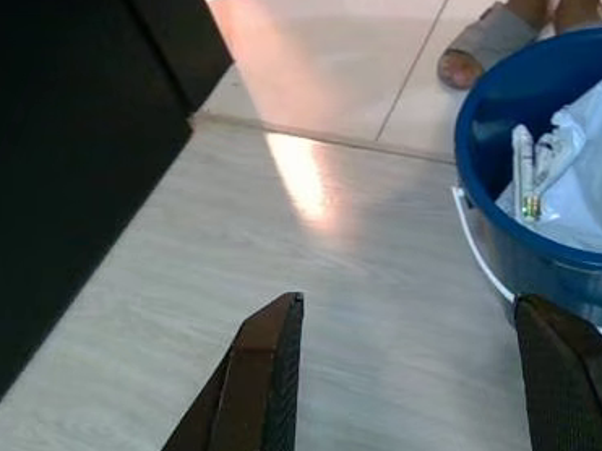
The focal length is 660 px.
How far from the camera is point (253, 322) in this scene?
0.320 feet

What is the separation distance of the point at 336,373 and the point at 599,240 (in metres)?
0.362

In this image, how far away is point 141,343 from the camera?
3.064 feet

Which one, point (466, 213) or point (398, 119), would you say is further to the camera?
point (398, 119)

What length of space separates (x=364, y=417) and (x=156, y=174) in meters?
0.540

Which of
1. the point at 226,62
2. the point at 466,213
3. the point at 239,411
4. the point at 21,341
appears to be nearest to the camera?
the point at 239,411

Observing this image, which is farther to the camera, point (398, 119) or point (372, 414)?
point (398, 119)

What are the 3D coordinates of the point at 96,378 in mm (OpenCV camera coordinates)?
(-279, 211, 923)

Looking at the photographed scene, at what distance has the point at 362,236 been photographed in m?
0.931

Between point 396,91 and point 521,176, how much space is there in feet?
1.416

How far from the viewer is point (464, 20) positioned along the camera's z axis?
44.68 inches

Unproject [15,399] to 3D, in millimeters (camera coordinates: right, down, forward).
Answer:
(-396, 243, 942)

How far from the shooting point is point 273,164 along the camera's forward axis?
1.057 metres

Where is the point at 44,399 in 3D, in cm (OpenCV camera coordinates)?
(-35.1, 24.1, 92.9)

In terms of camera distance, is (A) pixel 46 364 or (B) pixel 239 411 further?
(A) pixel 46 364

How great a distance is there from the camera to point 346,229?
3.098 ft

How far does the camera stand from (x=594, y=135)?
668 millimetres

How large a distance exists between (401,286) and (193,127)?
0.497 m

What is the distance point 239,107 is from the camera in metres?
1.157

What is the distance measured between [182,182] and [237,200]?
0.372ft

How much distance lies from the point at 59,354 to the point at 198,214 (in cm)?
28.4

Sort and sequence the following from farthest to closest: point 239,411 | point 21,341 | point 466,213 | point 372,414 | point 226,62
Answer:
point 226,62
point 21,341
point 372,414
point 466,213
point 239,411

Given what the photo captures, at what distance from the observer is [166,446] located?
0.076m
